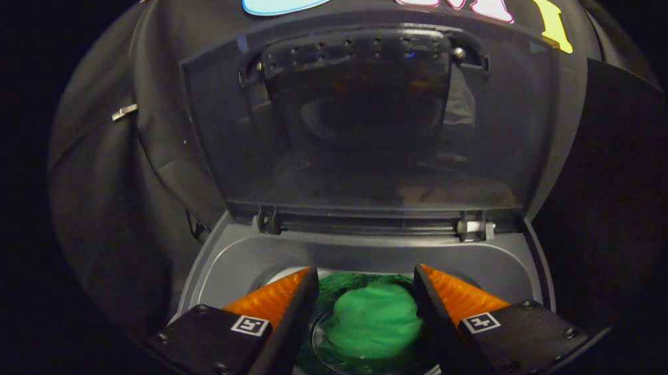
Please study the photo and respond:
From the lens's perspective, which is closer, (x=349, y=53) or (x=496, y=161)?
(x=349, y=53)

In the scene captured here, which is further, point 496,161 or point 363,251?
point 363,251

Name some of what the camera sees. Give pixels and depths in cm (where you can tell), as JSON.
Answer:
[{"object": "drum", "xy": [326, 362]}, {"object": "clothes", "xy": [372, 327]}, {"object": "hinges", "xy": [472, 226], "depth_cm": 17.8}, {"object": "lid", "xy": [369, 126], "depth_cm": 16.3}]

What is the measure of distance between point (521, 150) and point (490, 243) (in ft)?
0.347

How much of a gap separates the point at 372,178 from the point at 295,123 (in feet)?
0.284

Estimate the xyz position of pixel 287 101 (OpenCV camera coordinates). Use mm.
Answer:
(-40, -79, 162)

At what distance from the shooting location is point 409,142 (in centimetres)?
16.4

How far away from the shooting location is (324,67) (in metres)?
0.138

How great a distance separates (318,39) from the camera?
0.125 meters

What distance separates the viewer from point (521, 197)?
161 mm

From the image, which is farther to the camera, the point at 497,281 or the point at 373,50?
the point at 497,281

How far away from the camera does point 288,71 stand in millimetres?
144

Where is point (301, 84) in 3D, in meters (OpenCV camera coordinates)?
(-0.028, -0.090, 0.151)

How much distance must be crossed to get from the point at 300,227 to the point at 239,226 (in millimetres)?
87

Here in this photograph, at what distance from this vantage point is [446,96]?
133 millimetres

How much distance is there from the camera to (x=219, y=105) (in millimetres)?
176

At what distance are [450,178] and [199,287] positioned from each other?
0.967 feet

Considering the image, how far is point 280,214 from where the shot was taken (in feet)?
0.779
